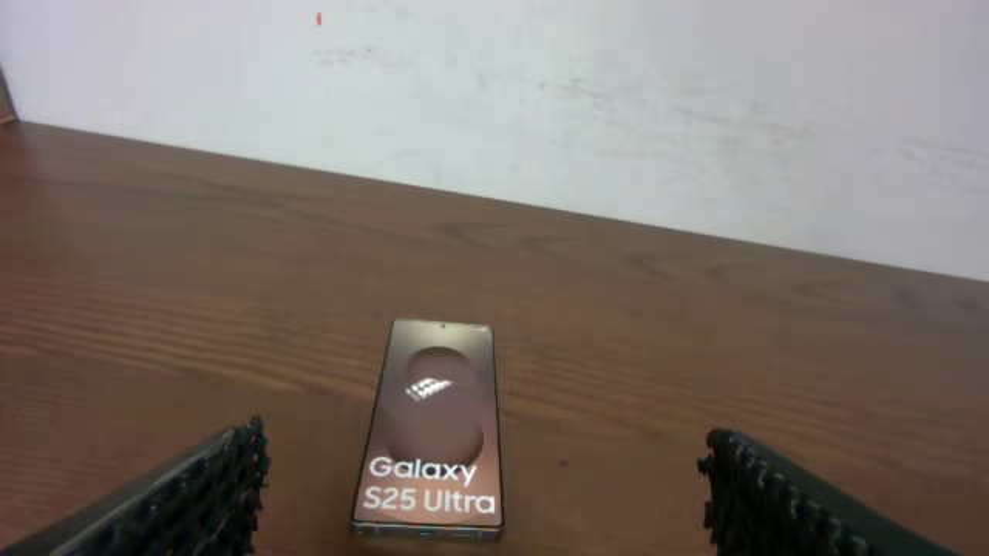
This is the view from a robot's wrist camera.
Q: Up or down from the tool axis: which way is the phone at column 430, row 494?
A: down
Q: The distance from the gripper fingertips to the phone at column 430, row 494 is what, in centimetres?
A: 18.2 cm
